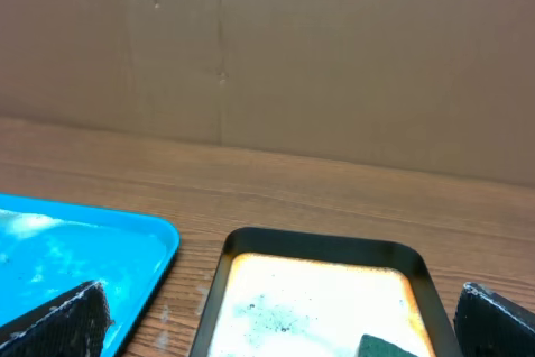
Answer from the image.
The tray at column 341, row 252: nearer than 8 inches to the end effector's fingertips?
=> No
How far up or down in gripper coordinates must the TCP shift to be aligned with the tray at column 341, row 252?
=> Down: 6.1 inches
